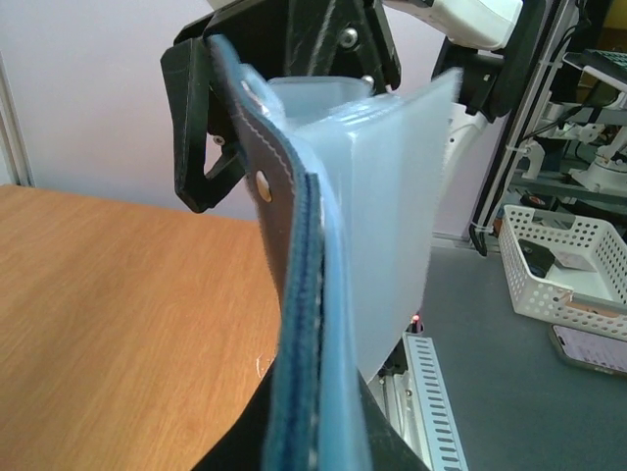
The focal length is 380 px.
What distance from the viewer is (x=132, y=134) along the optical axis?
0.777 meters

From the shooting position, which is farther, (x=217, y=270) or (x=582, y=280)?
(x=582, y=280)

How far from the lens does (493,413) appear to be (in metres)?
0.482

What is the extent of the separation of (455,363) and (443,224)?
37.2cm

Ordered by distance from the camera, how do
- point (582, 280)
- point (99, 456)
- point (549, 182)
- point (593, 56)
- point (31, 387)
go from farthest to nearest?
point (549, 182) → point (582, 280) → point (593, 56) → point (31, 387) → point (99, 456)

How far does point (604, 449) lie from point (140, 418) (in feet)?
1.790

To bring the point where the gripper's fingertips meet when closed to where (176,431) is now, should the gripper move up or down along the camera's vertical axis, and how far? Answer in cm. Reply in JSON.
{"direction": "down", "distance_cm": 18.1}

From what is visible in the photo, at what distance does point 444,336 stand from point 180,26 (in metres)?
0.688

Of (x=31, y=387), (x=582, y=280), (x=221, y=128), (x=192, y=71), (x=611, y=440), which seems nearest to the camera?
(x=192, y=71)

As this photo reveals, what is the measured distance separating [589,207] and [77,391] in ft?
4.732

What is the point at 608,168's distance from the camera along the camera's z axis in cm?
117.5

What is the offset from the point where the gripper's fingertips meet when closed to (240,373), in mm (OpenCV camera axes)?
(-90, 145, 391)

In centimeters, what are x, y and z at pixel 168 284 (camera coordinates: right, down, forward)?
(-22.7, 8.2, 60.9)

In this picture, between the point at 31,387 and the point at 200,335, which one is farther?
the point at 200,335

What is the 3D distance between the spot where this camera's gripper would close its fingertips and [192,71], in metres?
0.129

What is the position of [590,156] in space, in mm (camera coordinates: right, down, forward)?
(894, -243, 1213)

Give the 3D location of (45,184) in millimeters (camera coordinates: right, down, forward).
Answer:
(-591, -107, 847)

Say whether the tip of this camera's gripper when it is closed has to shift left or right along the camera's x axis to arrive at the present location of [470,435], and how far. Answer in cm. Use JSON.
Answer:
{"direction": "right", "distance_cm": 19.0}

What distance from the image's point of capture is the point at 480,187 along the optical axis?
0.796 metres

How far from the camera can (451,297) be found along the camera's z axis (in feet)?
2.202

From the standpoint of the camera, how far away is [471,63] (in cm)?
41.9

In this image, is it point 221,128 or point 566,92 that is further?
point 566,92

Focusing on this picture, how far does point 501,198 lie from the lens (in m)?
0.779

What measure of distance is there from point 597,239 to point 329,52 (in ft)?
2.906

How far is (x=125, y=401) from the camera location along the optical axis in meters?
0.432

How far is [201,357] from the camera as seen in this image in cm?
49.9

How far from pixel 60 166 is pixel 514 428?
3.118ft
